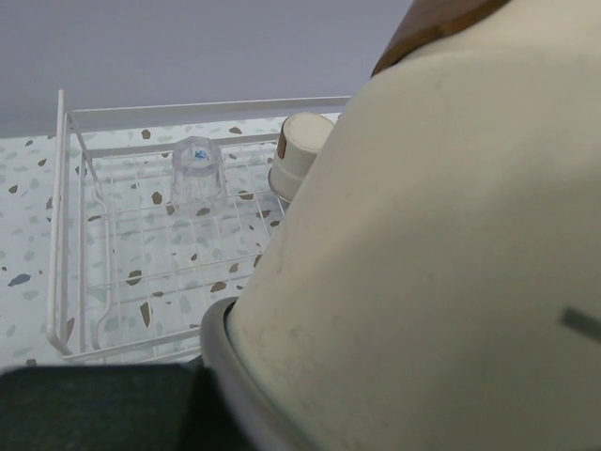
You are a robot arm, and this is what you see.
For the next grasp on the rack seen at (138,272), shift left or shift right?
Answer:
Left.
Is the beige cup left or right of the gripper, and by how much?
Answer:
Right by 0.9 centimeters.
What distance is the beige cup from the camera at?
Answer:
39.5 centimeters.
